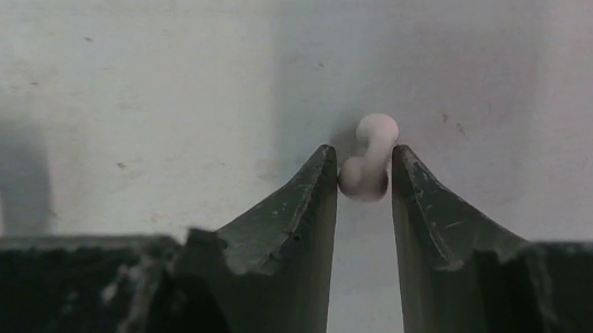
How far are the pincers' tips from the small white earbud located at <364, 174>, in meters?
0.009 meters.
